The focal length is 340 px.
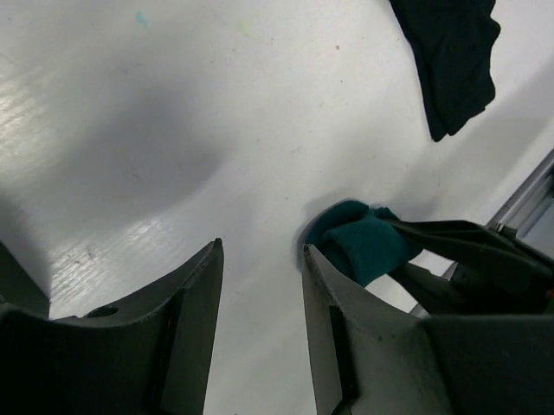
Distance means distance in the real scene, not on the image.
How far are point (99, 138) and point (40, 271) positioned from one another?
0.077 m

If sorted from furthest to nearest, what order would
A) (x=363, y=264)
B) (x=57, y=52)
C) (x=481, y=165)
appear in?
(x=481, y=165) → (x=363, y=264) → (x=57, y=52)

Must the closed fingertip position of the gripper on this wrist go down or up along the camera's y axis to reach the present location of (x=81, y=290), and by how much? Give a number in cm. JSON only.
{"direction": "down", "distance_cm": 2.8}

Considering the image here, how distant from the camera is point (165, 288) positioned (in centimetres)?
9.2

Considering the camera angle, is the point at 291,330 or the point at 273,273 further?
the point at 291,330

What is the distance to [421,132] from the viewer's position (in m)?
0.301

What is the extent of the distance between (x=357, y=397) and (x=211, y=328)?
0.074 metres

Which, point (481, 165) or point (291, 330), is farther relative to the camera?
point (481, 165)

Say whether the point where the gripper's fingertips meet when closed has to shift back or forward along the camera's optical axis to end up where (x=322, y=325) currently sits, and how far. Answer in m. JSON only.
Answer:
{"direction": "back", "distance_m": 0.063}

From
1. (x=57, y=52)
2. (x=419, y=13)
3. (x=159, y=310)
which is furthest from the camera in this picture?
(x=419, y=13)

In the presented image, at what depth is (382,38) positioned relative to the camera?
25.1cm

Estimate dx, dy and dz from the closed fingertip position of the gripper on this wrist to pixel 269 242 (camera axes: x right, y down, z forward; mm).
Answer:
(1, 6, 99)

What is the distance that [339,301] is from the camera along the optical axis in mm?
83

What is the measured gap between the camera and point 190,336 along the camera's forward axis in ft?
0.310

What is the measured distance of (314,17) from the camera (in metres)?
0.219

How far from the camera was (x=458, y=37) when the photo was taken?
0.931ft

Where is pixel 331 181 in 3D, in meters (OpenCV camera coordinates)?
(0.043, -0.022, 0.263)

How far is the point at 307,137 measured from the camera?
0.790 ft

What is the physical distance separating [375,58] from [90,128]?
20.1 cm

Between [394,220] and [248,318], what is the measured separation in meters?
0.141

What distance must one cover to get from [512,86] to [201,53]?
340mm

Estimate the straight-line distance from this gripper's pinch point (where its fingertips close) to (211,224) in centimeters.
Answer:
8.0

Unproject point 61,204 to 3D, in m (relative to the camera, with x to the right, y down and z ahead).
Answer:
(-0.111, -0.003, 0.174)

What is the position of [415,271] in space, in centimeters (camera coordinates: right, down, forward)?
(11.1, 4.9, 26.8)

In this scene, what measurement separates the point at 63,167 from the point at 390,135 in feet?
0.775

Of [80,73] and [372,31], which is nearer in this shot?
[80,73]

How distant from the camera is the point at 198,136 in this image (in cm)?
20.1
